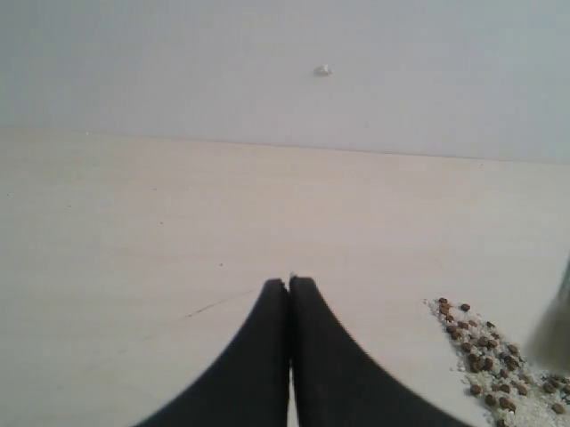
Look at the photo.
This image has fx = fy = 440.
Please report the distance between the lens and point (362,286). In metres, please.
0.429 metres
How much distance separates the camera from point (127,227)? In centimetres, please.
46.9 centimetres
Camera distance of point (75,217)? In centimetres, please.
47.4 centimetres
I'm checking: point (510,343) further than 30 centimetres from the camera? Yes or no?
Yes
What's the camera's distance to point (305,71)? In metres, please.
0.638 metres
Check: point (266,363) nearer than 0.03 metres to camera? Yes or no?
No
